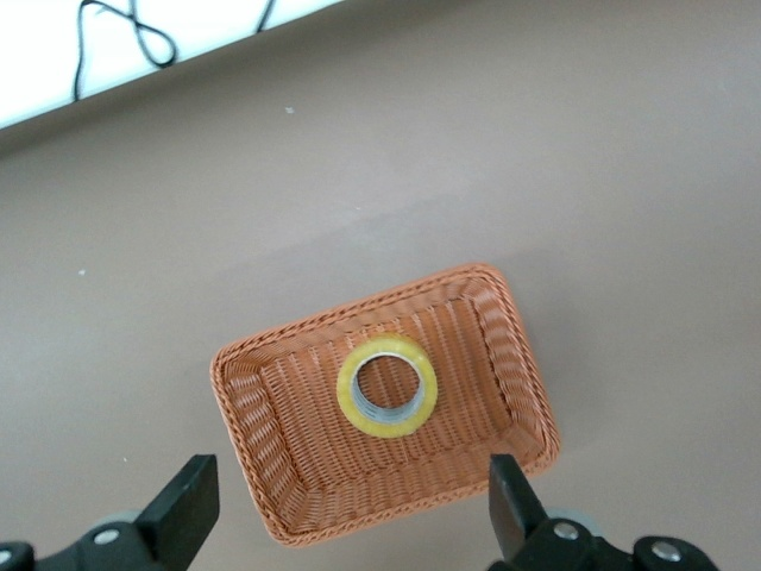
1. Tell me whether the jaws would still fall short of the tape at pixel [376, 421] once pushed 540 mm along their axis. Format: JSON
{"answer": false}
